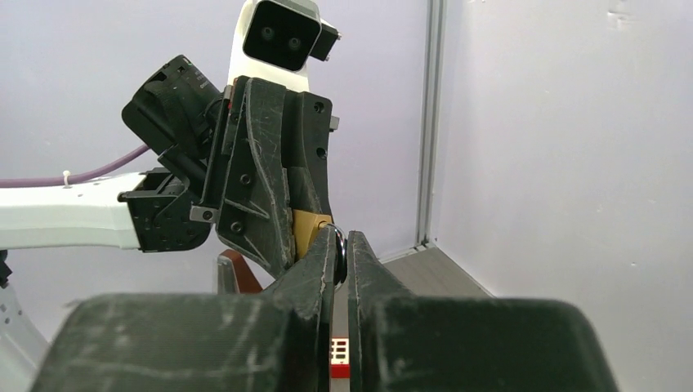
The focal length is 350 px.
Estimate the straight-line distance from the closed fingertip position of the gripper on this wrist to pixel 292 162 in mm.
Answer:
70

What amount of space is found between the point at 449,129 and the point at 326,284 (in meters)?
0.766

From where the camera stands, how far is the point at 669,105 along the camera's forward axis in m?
0.429

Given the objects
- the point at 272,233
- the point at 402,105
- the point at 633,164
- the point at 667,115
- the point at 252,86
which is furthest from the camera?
the point at 402,105

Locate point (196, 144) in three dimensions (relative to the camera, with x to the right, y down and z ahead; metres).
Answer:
(-0.104, -0.036, 0.241)

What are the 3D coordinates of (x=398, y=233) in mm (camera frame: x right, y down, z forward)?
(142, 105, 1008)

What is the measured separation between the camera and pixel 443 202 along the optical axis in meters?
0.882

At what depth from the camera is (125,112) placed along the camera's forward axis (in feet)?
0.858

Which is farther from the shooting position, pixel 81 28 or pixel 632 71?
pixel 81 28

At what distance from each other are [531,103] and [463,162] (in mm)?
211

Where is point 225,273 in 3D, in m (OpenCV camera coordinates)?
(-0.212, 0.132, 0.608)

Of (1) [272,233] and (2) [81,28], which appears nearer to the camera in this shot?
(1) [272,233]

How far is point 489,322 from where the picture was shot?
1.29 inches

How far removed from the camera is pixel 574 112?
1.749ft

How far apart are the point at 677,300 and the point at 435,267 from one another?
45.0cm

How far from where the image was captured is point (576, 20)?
1.650ft

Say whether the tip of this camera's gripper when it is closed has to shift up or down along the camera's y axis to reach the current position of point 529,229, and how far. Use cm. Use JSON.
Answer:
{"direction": "down", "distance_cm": 4.4}

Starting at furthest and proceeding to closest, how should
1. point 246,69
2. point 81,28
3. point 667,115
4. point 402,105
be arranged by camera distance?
1. point 402,105
2. point 81,28
3. point 667,115
4. point 246,69

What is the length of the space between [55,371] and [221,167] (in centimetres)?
18.7

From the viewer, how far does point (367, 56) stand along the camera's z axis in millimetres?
747

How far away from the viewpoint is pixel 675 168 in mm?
436

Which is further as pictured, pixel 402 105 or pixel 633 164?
pixel 402 105

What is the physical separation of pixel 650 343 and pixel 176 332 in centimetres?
69.1

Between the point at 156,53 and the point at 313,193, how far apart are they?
1.831 feet

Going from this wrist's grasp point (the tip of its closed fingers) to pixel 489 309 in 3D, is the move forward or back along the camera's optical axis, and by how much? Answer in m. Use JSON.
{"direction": "back", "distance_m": 0.116}

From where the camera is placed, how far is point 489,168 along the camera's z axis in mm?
715

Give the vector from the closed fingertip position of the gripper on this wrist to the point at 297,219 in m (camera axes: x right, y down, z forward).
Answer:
(-0.022, -0.006, 0.025)
